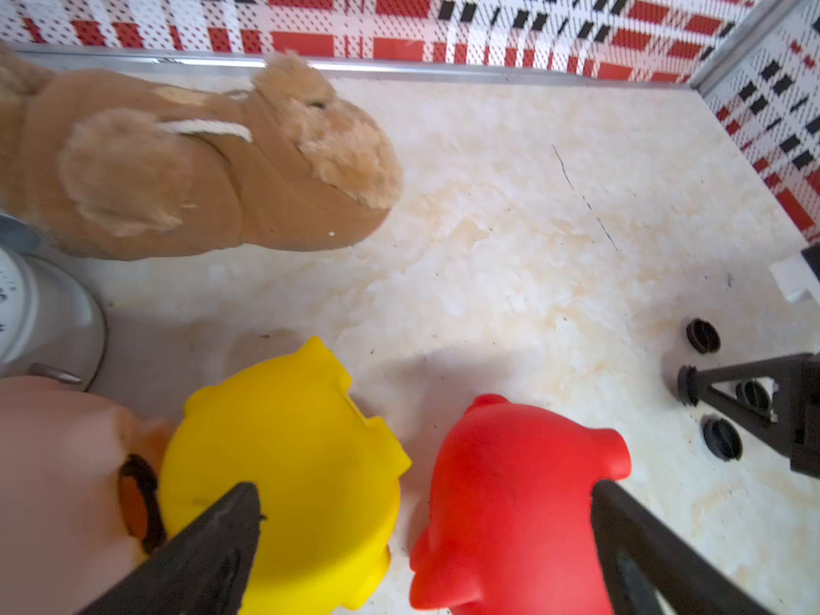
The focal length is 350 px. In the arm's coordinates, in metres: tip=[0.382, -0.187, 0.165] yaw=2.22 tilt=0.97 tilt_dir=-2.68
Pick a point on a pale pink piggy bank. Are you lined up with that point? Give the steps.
Pale pink piggy bank: pixel (16, 468)
Spot straight below the gripper: (383, 497)
Error right in the picture ≈ -0.131 m
Error up in the picture ≈ 0.009 m
Picture right, in the arm's axes = (cos(yaw), sin(yaw)) = (cos(2.22), sin(2.22)) = (-0.605, 0.797)
Picture up, in the arm's axes = (-sin(yaw), cos(yaw)) = (-0.797, -0.605)
Move = error right · picture right + error up · picture up = -0.131 · (-0.605, 0.797) + 0.009 · (-0.797, -0.605) = (0.072, -0.110) m
New position = tip + move = (0.382, -0.187) + (0.072, -0.110) = (0.454, -0.297) m
Length of the move = √(0.072² + (-0.110)²) = 0.131 m
Lined up (within 0.02 m)? 0.131 ≥ 0.02, so no
